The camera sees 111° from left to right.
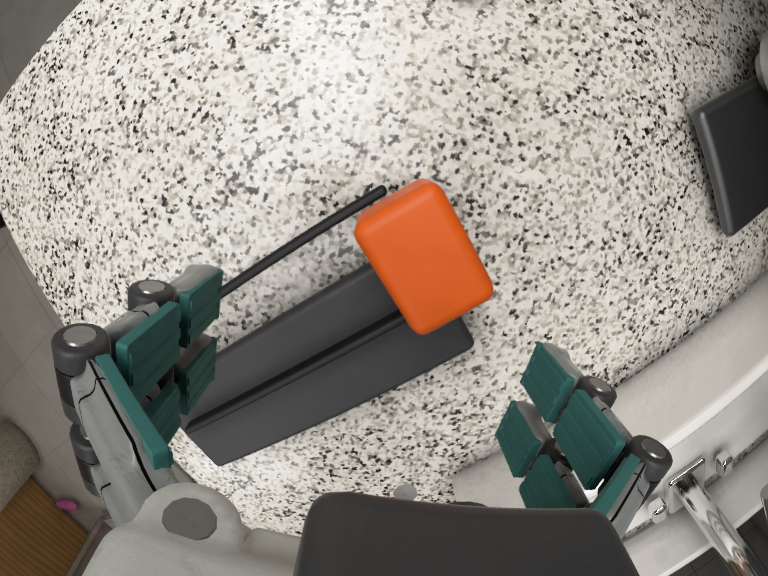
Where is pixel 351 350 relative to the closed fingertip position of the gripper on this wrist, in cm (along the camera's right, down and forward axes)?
(-1.9, 1.7, 13.5)

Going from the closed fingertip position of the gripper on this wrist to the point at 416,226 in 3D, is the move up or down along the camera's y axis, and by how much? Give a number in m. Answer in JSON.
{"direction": "up", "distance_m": 0.060}

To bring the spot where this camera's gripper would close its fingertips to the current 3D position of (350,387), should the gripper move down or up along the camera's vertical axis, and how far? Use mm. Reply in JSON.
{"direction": "down", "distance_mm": 52}

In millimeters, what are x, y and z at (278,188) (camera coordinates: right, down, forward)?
(-80, -75, 285)

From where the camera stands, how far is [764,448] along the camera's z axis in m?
0.39

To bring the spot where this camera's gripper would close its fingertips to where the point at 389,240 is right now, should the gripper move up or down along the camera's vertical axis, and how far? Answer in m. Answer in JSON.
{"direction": "up", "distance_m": 0.053}

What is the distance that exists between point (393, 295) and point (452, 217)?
53mm

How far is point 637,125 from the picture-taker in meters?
0.27

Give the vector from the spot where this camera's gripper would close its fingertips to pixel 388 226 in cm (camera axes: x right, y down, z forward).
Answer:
(0.7, -6.0, 5.4)

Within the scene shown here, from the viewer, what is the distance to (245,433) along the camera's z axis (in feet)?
1.07

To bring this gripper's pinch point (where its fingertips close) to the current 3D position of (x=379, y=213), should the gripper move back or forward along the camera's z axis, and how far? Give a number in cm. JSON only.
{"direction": "forward", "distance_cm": 5.5}

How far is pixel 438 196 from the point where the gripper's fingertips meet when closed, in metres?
0.10

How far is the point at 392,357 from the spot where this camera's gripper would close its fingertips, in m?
0.16

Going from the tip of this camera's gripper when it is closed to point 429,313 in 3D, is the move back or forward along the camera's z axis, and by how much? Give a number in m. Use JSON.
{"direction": "forward", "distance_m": 0.070}

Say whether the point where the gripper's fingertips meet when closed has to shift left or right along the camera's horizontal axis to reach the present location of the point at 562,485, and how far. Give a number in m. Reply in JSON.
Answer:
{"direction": "right", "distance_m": 0.062}

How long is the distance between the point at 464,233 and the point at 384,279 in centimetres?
5.0

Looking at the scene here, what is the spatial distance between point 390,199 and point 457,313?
7.4cm

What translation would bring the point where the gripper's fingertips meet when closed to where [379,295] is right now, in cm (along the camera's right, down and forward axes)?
(0.1, -2.3, 13.8)

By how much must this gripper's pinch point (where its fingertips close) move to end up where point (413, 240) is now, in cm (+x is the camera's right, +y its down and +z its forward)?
(2.0, -5.3, 5.7)

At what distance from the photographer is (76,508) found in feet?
5.44
